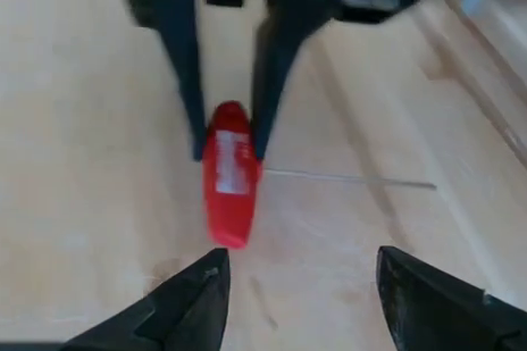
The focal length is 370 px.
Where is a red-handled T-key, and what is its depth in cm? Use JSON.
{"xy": [231, 165], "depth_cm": 16.8}
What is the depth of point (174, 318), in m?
0.064
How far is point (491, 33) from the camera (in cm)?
33.5
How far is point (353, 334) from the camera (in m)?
0.175
